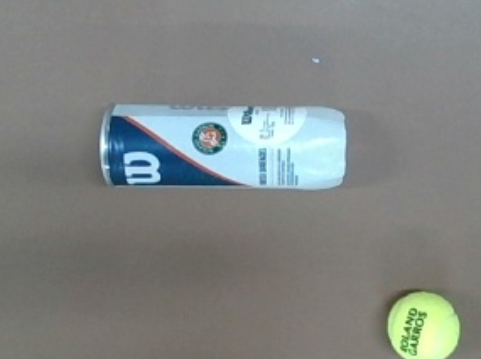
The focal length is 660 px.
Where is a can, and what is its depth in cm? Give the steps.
Position in the image: (156, 145)
Opposite edges: (100, 145), (345, 148)
Size in the image = sqrt((345 - 100)^2 + (148 - 145)^2) = 245 px
Actual size: about 21.0 cm
Depth = focal length * actual size / size in the image = 660 * 21.0 / 245 = 56.6 cm
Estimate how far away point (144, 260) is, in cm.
65.5
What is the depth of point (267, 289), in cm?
65.9
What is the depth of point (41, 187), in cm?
64.3
